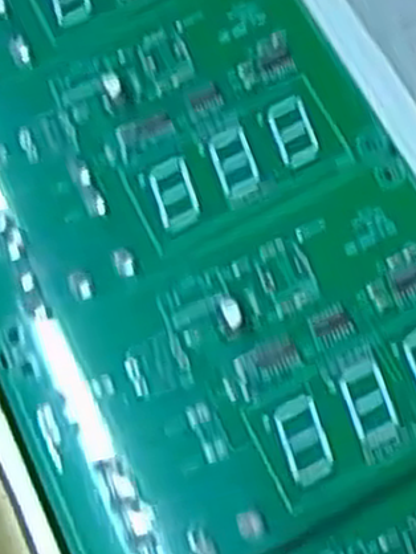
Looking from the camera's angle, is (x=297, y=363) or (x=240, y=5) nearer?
(x=297, y=363)

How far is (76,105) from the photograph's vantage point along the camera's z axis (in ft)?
0.990

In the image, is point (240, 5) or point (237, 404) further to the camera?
point (240, 5)

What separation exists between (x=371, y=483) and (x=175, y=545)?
5.1 cm

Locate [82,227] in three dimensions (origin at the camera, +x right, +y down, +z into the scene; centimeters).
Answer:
(-3.5, -1.4, 29.1)

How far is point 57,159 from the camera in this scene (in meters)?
0.299

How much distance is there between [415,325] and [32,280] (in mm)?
107

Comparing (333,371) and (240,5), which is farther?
(240,5)

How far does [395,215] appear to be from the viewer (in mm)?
278

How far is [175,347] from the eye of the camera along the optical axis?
10.89 inches

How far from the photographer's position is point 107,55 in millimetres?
305

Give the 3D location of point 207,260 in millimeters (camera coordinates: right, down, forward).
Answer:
(0, -5, 283)

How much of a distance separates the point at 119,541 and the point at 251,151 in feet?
0.359

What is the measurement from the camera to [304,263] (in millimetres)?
278

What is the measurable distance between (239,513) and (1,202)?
111 mm

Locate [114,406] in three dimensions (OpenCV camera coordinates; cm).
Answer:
(-2.4, 3.3, 27.5)

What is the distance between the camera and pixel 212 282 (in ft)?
0.922

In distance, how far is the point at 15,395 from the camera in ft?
0.917

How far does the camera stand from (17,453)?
270 millimetres

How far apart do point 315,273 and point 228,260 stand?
25 mm

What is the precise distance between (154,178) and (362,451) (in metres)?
0.095
